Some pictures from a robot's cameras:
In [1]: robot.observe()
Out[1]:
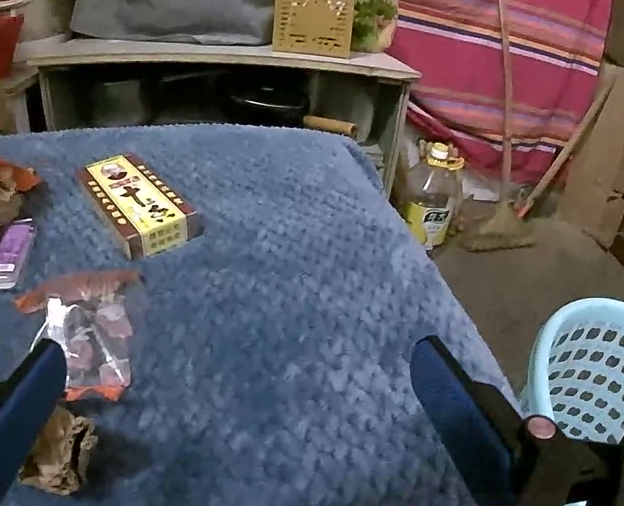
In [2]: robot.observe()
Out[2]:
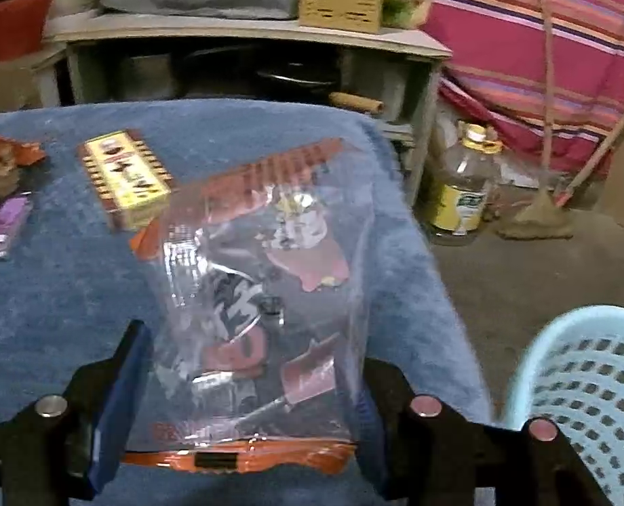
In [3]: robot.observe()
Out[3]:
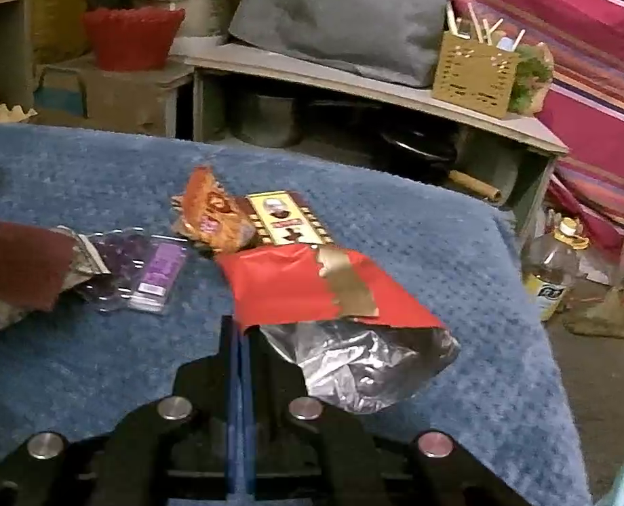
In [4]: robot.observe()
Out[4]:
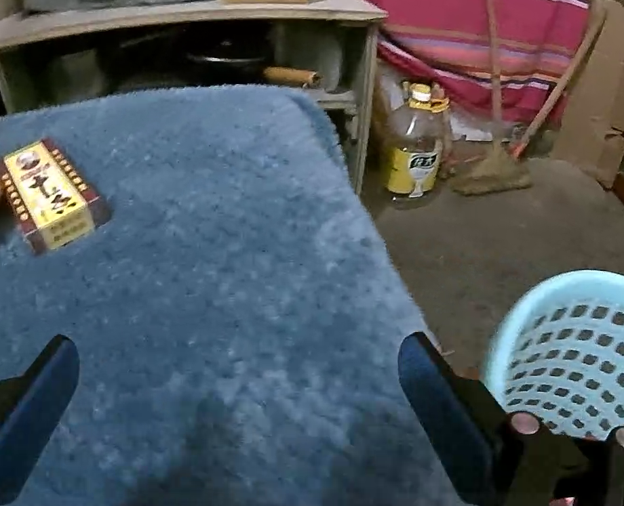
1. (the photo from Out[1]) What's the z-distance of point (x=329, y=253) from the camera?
About 29.9cm
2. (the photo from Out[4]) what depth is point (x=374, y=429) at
About 17.2cm
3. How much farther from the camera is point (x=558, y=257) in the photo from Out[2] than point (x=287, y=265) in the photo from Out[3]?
100.6cm
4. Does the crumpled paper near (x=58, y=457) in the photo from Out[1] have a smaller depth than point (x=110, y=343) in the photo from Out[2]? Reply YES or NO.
YES
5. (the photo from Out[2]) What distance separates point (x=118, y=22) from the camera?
About 69.8cm
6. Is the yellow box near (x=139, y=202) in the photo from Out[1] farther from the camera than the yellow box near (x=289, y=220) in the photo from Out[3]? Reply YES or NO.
NO
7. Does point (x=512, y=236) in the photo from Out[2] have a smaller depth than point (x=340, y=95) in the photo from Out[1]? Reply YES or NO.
NO
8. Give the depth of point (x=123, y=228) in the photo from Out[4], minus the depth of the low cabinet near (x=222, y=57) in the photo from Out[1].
-42.1cm
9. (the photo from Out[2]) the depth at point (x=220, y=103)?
About 43.6cm
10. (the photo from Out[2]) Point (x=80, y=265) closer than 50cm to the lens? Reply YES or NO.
YES
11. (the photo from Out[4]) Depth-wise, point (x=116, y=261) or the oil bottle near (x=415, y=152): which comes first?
Point (x=116, y=261)
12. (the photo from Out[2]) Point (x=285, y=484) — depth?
About 15.8cm
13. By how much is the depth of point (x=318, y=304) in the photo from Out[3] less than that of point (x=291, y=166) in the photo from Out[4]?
18.0cm
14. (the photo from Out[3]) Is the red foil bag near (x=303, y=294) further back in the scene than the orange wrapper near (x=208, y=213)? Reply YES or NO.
NO
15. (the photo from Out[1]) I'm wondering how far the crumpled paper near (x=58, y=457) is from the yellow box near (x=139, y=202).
About 20.9cm
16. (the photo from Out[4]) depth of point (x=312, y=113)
About 43.6cm
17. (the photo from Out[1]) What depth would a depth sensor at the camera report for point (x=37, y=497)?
About 12.9cm
